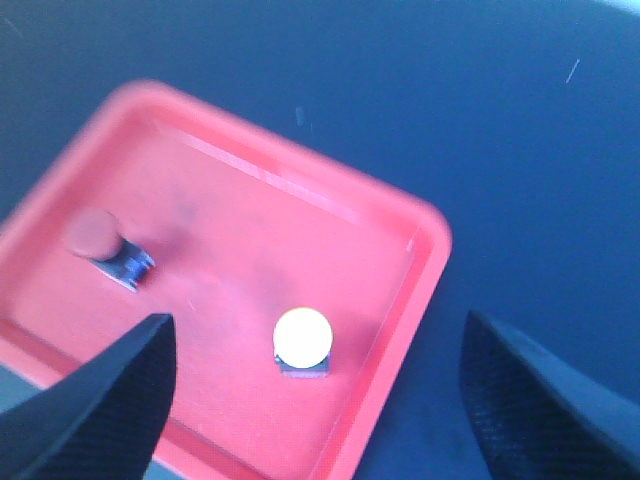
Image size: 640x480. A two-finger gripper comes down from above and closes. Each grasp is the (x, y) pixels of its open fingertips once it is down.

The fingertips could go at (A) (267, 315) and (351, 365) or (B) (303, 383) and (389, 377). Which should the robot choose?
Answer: A

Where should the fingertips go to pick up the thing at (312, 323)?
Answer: [[262, 351], [345, 342]]

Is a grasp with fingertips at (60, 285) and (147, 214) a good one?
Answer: Yes

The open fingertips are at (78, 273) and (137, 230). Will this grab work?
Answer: Yes

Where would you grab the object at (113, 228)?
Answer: [[75, 277], [139, 227]]

